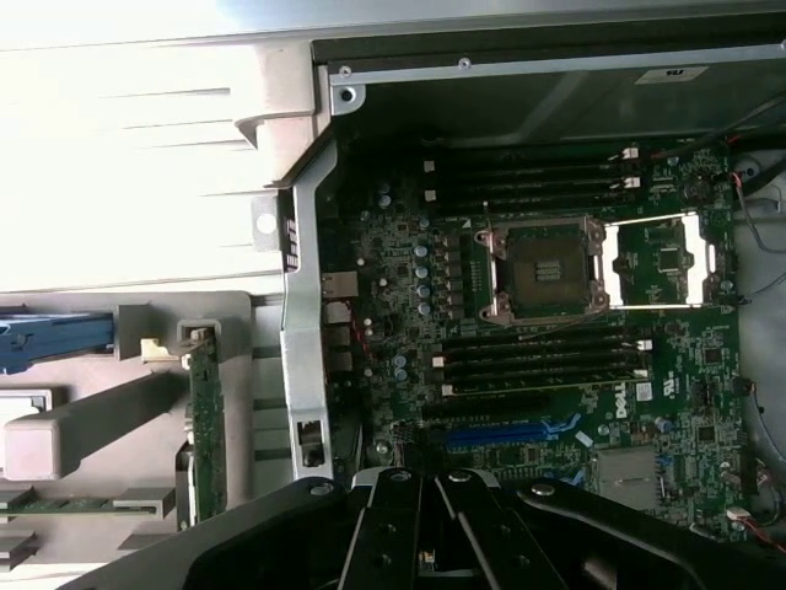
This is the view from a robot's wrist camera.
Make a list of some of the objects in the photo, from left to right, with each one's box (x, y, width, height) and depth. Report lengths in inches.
- blue plastic latch: [0, 313, 114, 62]; 9.7 in
- green circuit board: [185, 334, 41, 188]; 12.1 in
- green computer motherboard: [318, 140, 434, 398]; 13.8 in

